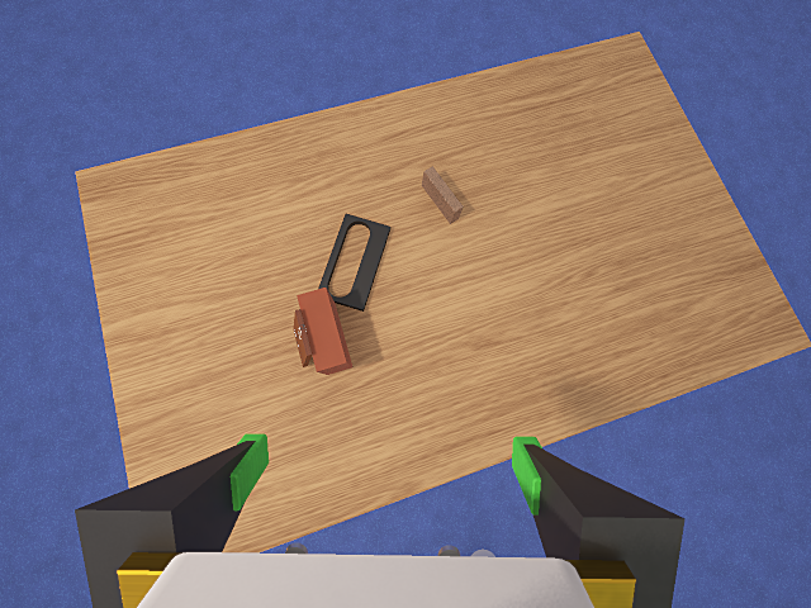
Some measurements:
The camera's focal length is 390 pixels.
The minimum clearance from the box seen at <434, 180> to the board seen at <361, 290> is 7.4 cm.
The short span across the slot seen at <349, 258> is 3.2 cm.
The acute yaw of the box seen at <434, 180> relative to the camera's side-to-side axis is 56 deg.
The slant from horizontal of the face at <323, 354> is 0 deg.
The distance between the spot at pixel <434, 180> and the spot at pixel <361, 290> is 17.5 cm.
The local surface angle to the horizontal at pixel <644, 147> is 0 deg.
